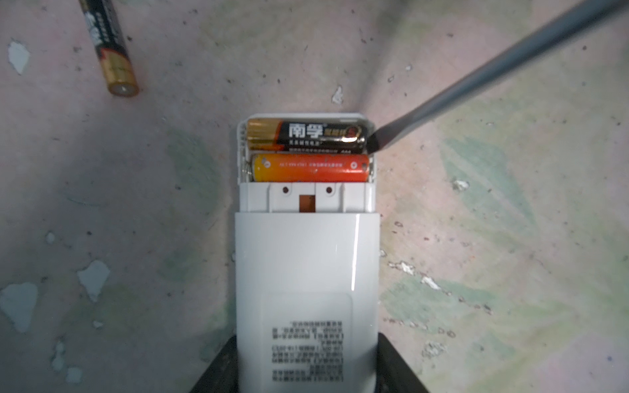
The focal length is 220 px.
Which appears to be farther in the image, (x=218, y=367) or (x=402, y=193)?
(x=402, y=193)

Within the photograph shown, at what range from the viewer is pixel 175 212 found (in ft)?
0.308

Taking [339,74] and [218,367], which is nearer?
[218,367]

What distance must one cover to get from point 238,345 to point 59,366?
8.9 centimetres

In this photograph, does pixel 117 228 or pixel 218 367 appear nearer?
pixel 218 367

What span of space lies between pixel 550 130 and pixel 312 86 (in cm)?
10.2

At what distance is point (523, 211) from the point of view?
99 millimetres

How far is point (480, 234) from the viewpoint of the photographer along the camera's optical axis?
9.8 centimetres

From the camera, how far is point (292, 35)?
3.91 inches

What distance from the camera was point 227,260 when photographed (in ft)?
0.307

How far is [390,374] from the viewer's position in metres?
0.068

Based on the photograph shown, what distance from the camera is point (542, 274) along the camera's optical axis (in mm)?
98

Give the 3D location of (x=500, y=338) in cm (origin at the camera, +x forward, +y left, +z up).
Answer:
(9.6, -8.1, -5.8)

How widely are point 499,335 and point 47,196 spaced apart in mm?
204

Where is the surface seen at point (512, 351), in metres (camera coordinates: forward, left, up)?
(0.096, -0.086, -0.063)

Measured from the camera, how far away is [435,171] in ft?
0.324

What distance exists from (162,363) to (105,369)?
2.6 cm
